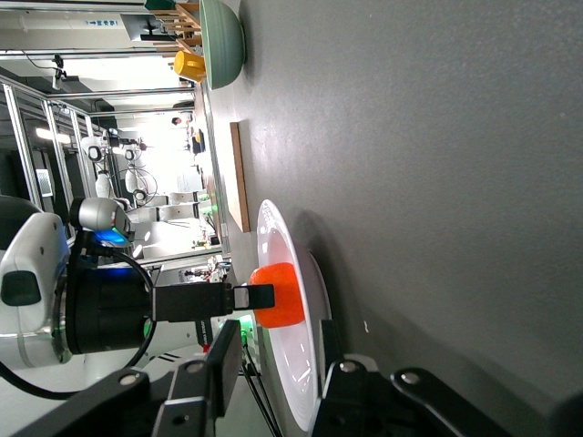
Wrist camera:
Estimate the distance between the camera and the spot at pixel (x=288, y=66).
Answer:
13.0 inches.
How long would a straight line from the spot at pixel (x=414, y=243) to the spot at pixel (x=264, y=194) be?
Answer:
15.0 inches.
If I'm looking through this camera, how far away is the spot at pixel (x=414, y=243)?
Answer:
6.8 inches.
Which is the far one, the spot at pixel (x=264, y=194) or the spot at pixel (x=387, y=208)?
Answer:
The spot at pixel (x=264, y=194).
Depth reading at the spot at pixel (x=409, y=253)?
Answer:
7.1 inches.
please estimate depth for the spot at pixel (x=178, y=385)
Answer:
4.3 inches.
